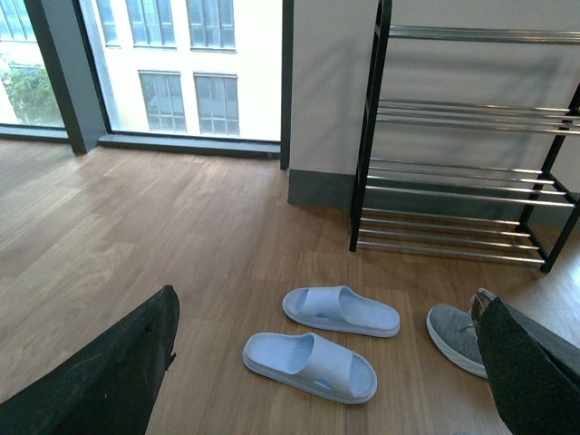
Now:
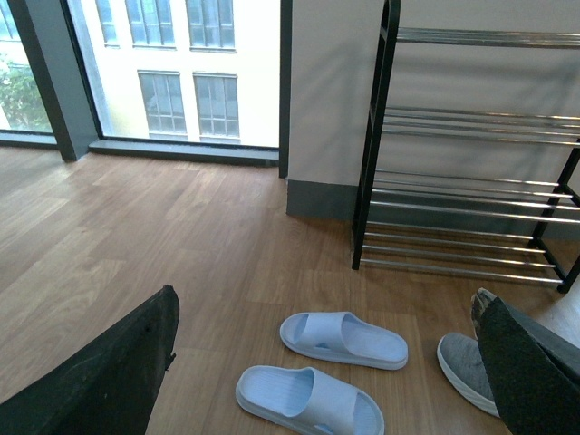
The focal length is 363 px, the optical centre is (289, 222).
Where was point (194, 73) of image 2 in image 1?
[194, 73]
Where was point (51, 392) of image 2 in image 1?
on the gripper
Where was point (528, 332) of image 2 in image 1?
on the gripper
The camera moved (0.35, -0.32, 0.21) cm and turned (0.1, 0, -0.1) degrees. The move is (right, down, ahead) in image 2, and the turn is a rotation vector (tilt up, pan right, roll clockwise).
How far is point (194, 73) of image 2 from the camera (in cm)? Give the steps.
In image 1: (194, 73)
Lens distortion: small
Without the rotation = (194, 73) rotated by (-0.1, 0, 0.1) degrees = (194, 74)
Parallax in y = 74 - 73 = 1 px, too small to triangulate
Depth by eye: about 154.3 cm
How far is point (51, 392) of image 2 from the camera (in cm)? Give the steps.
In image 1: it moves with the camera, so can't triangulate
Depth by eye: about 6.1 cm
